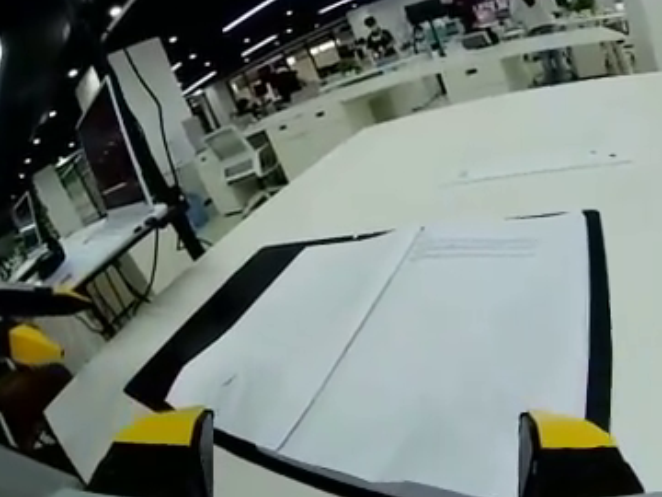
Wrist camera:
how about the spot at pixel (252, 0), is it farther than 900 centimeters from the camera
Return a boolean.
false

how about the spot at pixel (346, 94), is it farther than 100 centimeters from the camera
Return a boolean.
true

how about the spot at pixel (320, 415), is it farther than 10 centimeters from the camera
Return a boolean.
true

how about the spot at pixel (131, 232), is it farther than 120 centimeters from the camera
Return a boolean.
false

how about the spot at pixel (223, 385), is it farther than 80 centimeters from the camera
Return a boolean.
false

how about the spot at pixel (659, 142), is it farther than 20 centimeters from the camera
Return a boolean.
true

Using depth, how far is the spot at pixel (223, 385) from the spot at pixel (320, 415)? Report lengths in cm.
12.5 centimeters

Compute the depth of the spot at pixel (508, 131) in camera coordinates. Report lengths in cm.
66.4 centimeters

